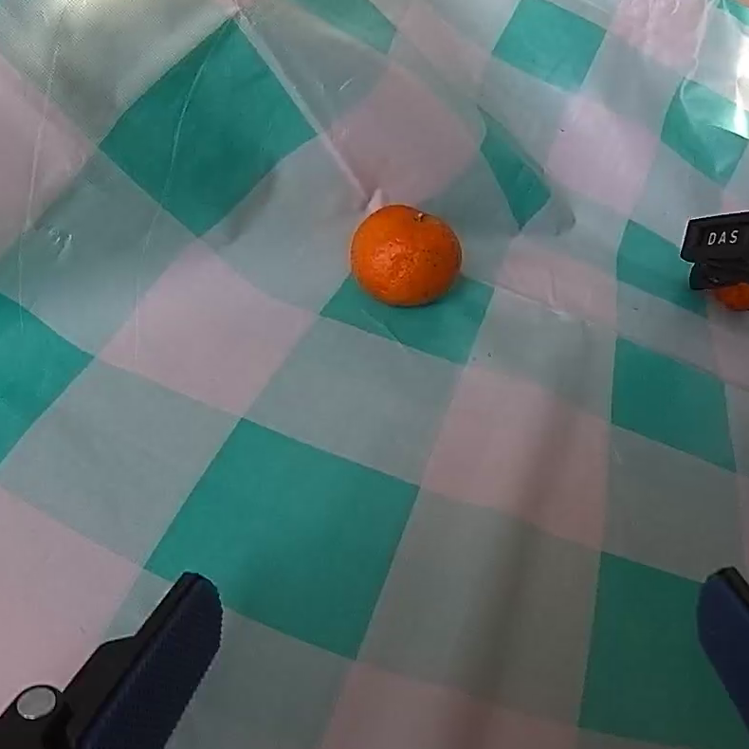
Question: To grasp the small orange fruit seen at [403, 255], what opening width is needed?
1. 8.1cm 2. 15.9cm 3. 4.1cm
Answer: 3

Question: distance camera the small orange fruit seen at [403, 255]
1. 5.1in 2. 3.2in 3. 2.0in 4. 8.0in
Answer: 4

